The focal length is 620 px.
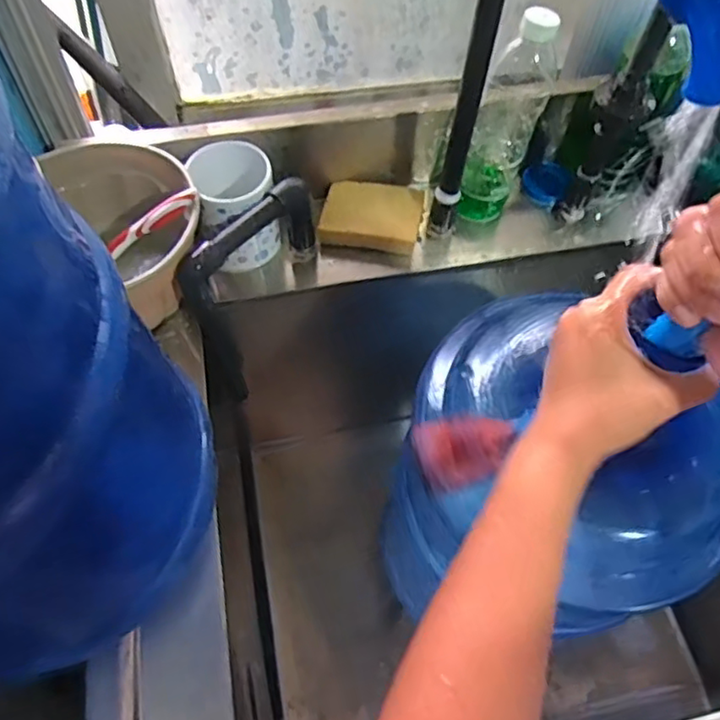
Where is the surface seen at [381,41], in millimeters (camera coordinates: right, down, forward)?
(24, -356, 690)

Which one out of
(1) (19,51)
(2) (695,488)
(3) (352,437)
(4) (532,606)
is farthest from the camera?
(3) (352,437)

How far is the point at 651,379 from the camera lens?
1.125ft

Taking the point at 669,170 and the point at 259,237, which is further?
the point at 259,237

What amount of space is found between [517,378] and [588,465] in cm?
10.7

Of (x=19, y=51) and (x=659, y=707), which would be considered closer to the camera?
(x=19, y=51)

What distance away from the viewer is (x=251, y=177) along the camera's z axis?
58.2 cm

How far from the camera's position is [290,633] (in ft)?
2.55

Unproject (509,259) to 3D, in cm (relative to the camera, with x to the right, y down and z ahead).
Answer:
(16.7, -11.2, 69.1)

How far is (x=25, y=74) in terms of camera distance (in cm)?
55.3

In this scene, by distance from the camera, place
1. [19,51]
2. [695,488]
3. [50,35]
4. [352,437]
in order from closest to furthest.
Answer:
[695,488] → [19,51] → [50,35] → [352,437]

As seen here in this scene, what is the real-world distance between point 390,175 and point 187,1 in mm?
265

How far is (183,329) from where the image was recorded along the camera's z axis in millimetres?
610

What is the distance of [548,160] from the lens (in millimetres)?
689

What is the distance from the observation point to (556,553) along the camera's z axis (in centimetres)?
34.1

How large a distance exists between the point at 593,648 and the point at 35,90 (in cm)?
88.2

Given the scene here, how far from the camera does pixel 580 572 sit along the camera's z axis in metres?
0.46

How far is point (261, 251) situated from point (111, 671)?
386 mm

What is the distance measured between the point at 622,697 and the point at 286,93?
826 millimetres

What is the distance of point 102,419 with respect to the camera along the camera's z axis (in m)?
0.30

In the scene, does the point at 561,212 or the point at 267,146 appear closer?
the point at 267,146

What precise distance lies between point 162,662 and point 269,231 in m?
0.39

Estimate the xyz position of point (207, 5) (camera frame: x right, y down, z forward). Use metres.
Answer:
(-0.154, -0.359, 0.624)
